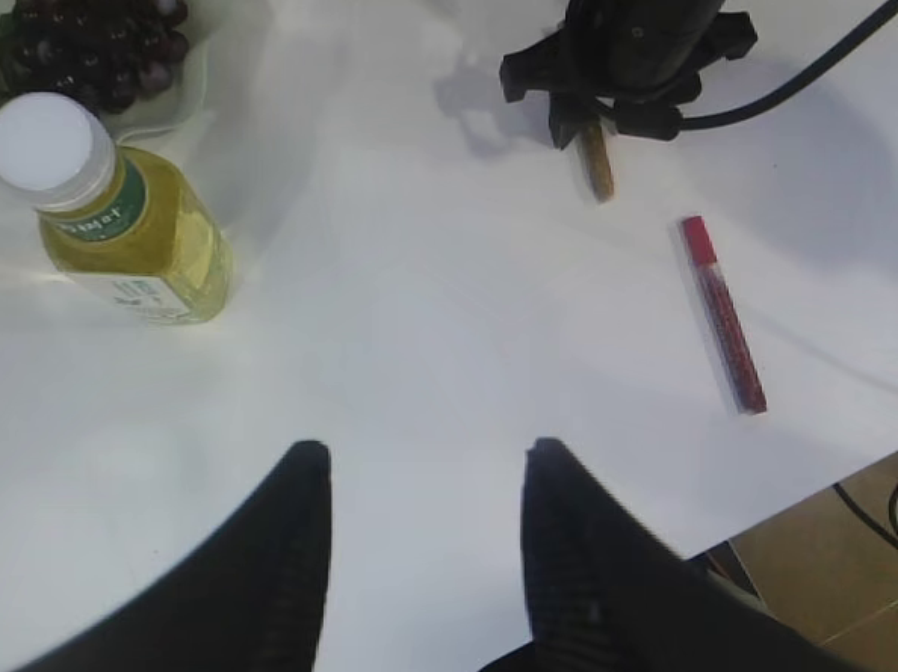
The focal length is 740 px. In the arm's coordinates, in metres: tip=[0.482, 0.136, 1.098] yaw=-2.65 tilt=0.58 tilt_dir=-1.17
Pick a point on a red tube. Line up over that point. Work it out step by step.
Red tube: pixel (724, 313)
Spot straight below the gripper: (385, 464)
Gap right in the image ≈ 0.214 m
Gap up in the image ≈ 0.096 m
Image right, in the arm's axes = (cos(yaw), sin(yaw)) = (cos(-2.65), sin(-2.65)) = (-0.882, -0.472)
Image up, in the arm's axes = (-sin(yaw), cos(yaw)) = (0.472, -0.882)
Move = gap right × image right + gap up × image up = 0.214 × (-0.882, -0.472) + 0.096 × (0.472, -0.882) = (-0.143, -0.186) m
New position = tip + move = (0.482, 0.136) + (-0.143, -0.186) = (0.339, -0.050) m
Distance to move = √((-0.143)² + (-0.186)²) = 0.235 m
Already lined up (within 0.02 m)? 0.235 ≥ 0.02, so no
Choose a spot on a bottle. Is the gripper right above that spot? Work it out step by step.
Bottle: pixel (120, 215)
Spot straight below the gripper: (385, 464)
Gap right in the image ≈ -0.113 m
Gap up in the image ≈ 0.102 m
Image right, in the arm's axes = (cos(yaw), sin(yaw)) = (cos(-2.65), sin(-2.65)) = (-0.882, -0.472)
Image up, in the arm's axes = (-sin(yaw), cos(yaw)) = (0.472, -0.882)
Move = gap right × image right + gap up × image up = -0.113 × (-0.882, -0.472) + 0.102 × (0.472, -0.882) = (0.148, -0.037) m
New position = tip + move = (0.482, 0.136) + (0.148, -0.037) = (0.630, 0.099) m
Distance to move = √(0.148² + (-0.037)²) = 0.153 m
Lined up (within 0.02 m)? 0.153 ≥ 0.02, so no
